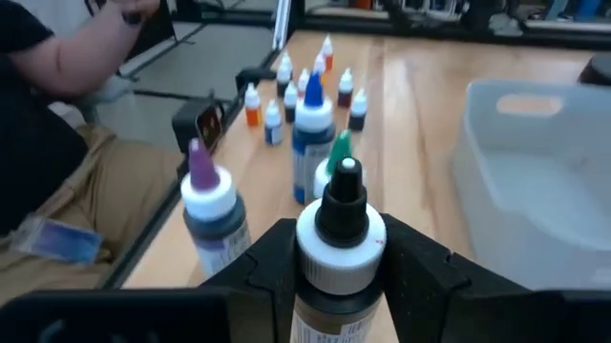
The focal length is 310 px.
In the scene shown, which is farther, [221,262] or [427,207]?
[427,207]

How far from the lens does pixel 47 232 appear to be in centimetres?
49.1

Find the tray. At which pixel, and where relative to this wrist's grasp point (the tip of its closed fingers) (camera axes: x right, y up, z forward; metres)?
(535, 171), offset (0.223, 0.019, 0.205)

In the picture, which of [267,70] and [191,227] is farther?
[267,70]

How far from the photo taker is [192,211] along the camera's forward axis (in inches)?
6.30

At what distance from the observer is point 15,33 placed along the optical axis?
55.0 centimetres

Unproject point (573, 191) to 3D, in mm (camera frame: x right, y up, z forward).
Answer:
(255, -18, 293)

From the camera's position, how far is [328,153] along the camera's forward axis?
0.799 ft

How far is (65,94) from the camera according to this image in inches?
25.54

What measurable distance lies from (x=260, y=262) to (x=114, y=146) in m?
0.72

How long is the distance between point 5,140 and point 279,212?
0.49m

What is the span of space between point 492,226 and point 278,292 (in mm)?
199

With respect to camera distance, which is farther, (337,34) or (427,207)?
(337,34)

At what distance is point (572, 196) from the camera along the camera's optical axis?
288 mm

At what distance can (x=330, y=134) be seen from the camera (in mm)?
237

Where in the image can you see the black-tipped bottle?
[340,237]

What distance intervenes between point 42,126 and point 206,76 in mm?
1907

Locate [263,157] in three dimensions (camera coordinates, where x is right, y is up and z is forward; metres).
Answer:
(-0.046, 0.016, 0.330)

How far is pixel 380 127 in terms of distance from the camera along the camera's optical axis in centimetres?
37.6
